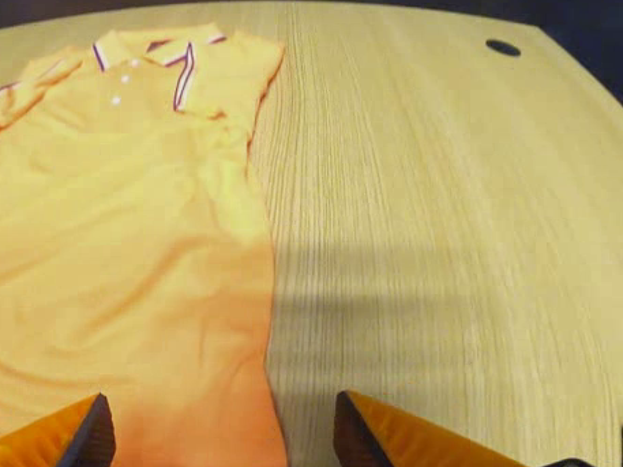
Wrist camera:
Operator: Is the point at <23, 305> nearer to the point the photo was taken from than the point at <539, 248>?
Robot: yes
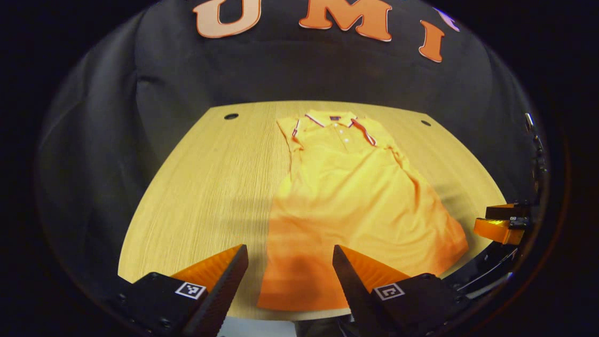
Operator: Is the point at <320, 285> nearer to the point the photo was taken from than the point at <396, 71>?
Robot: yes
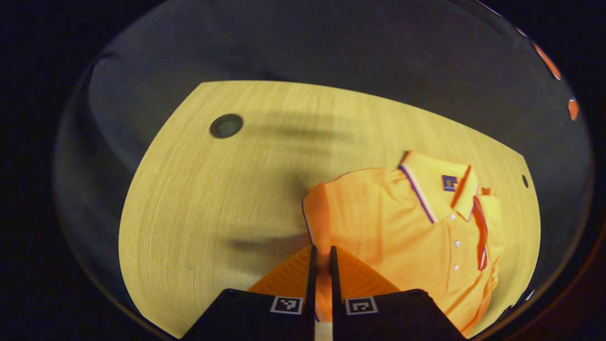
Operator: Is the point at <272, 69> nearer to the point the photo was taken from than the point at <403, 280>?
Robot: no
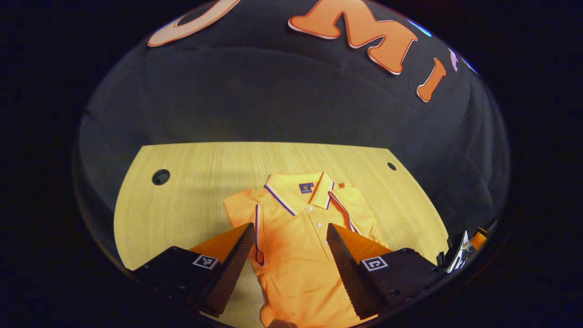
Operator: Is the point at <278, 167> nearer to the point the photo was taken from than the point at <187, 248>?
Robot: no
